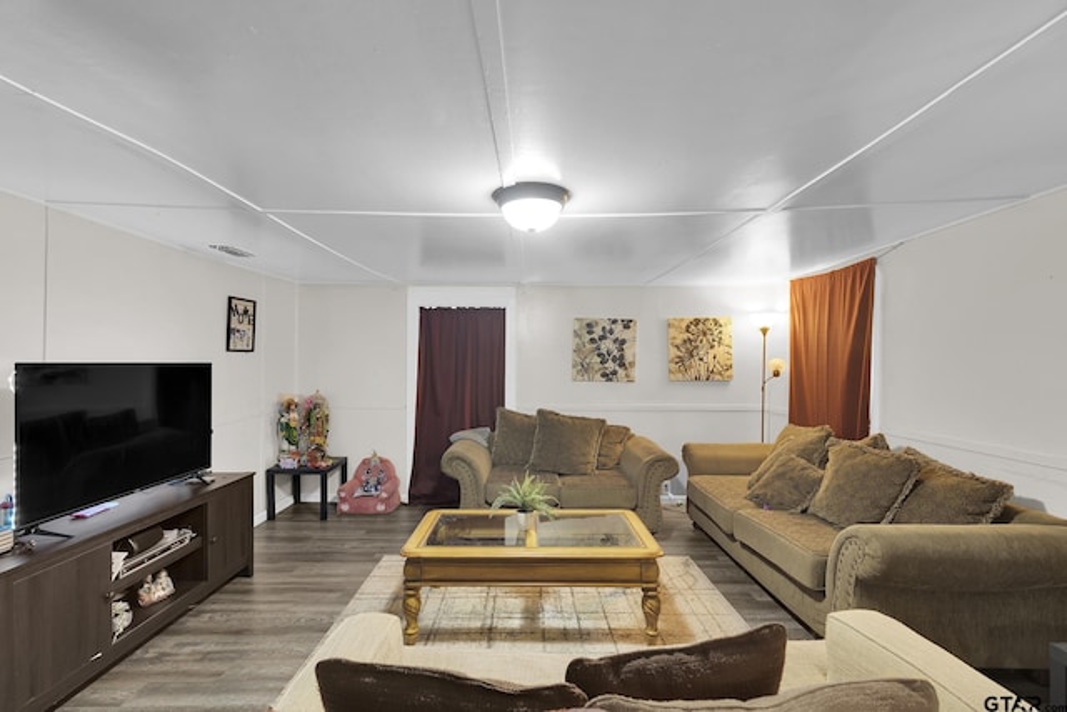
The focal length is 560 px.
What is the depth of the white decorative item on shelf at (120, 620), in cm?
268.9
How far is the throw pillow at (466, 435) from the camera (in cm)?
526.6
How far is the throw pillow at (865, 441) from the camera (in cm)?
349.0
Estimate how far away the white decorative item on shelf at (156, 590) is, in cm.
298.0
